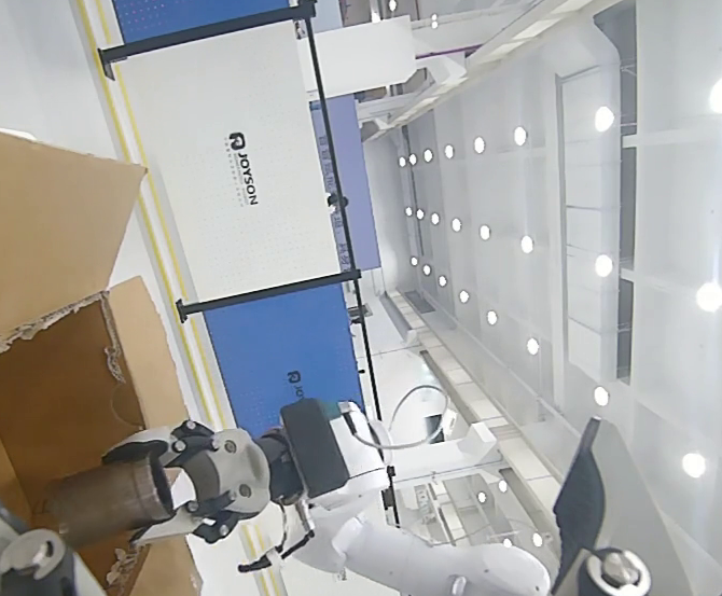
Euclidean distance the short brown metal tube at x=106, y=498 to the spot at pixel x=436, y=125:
9.618 metres
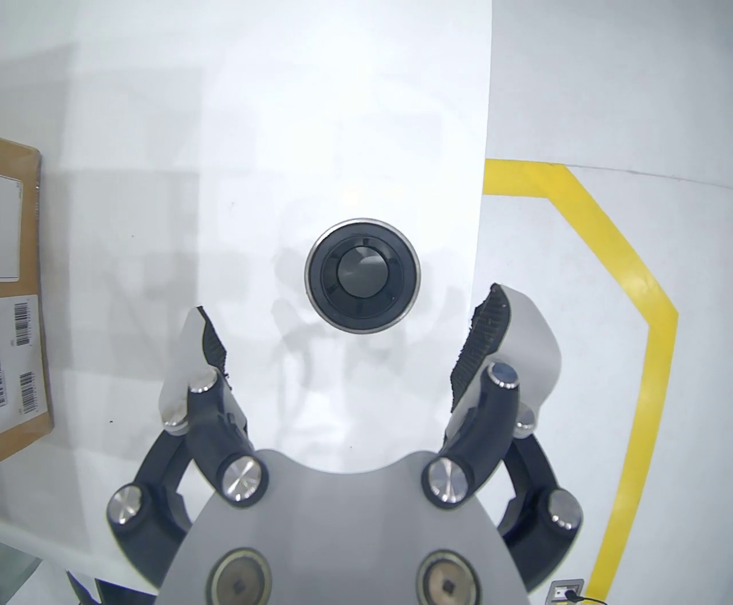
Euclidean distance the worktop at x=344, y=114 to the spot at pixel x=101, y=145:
0.181 metres
